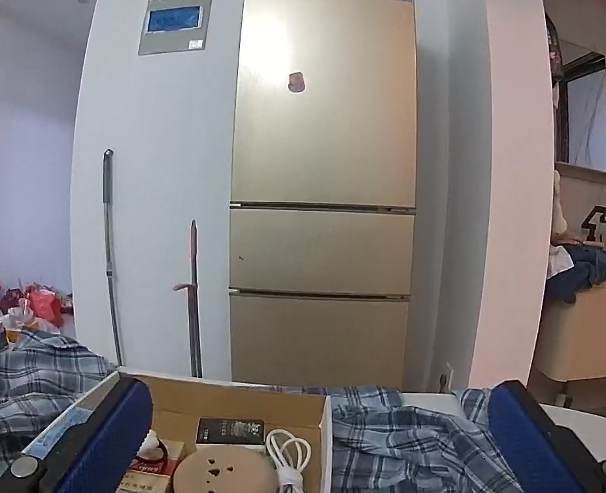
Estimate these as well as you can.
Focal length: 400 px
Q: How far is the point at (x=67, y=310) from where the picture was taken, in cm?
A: 294cm
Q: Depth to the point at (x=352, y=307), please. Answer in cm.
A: 112cm
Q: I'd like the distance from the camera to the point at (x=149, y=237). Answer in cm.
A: 167cm
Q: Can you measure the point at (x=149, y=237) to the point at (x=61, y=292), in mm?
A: 1922mm
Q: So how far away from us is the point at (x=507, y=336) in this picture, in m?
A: 1.19m
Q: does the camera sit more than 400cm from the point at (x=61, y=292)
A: no
